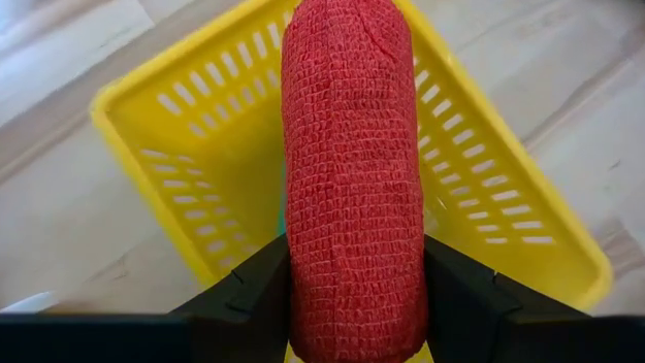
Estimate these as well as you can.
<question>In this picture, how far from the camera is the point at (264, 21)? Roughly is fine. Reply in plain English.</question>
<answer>Seen from the camera, the point at (264, 21) lies at a depth of 13 centimeters.</answer>
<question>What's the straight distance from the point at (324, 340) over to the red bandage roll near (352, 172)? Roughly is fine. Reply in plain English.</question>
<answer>The segment joining the point at (324, 340) and the red bandage roll near (352, 172) has a length of 4 centimeters.</answer>
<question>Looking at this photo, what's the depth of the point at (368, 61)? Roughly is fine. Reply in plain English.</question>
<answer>The camera is separated from the point at (368, 61) by 9 centimeters.</answer>
